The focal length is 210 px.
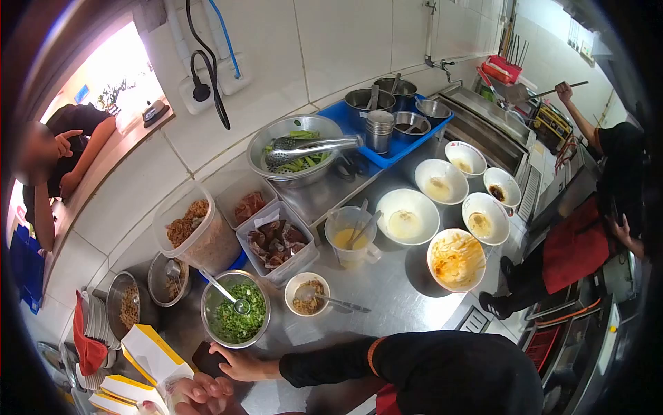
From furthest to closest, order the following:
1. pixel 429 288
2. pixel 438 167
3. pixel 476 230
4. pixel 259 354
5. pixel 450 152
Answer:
pixel 450 152 → pixel 438 167 → pixel 476 230 → pixel 429 288 → pixel 259 354

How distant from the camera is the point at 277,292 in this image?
465mm

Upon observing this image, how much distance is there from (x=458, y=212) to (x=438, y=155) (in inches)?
13.12

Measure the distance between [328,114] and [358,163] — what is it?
0.680 ft

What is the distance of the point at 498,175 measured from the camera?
0.548 metres

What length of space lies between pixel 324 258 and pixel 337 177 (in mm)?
200

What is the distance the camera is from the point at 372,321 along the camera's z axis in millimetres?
408

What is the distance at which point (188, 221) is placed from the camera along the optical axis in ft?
1.462

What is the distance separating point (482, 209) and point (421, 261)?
0.244m

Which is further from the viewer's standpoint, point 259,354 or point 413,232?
point 413,232

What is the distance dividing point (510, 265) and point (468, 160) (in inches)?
46.59

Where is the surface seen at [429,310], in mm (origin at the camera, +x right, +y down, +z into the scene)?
(212, 226, 402)

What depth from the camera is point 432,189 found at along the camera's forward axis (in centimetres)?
56.9

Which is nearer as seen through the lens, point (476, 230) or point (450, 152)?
point (476, 230)

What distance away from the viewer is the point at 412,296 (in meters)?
0.425

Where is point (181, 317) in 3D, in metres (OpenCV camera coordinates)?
(-0.434, 0.307, 0.433)

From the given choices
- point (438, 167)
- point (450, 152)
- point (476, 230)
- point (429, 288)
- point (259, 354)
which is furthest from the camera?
point (450, 152)

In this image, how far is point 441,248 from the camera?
1.517 ft

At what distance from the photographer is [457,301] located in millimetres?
404

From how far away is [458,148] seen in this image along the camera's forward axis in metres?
0.617

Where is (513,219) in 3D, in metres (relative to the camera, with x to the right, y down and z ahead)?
(1.583, 0.087, 1.376)

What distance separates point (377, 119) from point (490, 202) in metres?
0.397

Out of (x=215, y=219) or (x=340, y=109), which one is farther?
(x=340, y=109)
